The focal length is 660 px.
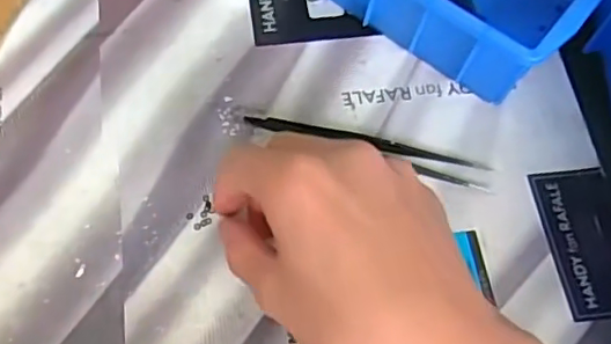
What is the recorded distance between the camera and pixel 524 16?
37.1 cm

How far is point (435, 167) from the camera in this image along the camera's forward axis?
33.3 centimetres

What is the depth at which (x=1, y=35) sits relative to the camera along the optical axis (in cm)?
34.4

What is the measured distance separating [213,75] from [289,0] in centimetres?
6.5

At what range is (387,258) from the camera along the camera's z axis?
226 millimetres

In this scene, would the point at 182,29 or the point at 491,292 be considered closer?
the point at 491,292

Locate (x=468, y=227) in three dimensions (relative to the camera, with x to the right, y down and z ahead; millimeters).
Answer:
(77, 27, 329)

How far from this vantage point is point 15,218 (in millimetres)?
309

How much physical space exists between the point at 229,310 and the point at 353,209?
0.097 m

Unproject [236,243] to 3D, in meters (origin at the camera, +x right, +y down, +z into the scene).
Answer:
(-0.029, 0.030, 0.278)

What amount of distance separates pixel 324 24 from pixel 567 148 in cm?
14.0

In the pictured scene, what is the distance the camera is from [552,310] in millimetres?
315

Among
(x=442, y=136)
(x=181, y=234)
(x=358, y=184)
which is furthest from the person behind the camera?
(x=442, y=136)

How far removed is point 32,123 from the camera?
1.082ft

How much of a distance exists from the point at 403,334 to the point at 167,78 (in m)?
0.195

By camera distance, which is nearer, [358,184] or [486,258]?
[358,184]

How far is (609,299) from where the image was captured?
316 millimetres

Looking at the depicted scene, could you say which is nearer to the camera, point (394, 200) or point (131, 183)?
point (394, 200)

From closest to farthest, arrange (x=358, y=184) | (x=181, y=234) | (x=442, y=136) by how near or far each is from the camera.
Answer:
(x=358, y=184) < (x=181, y=234) < (x=442, y=136)

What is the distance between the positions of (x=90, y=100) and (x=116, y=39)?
3.9 cm

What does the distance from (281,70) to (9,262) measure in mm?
168

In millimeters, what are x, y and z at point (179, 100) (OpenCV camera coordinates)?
(-66, -38, 343)

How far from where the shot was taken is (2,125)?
12.88 inches
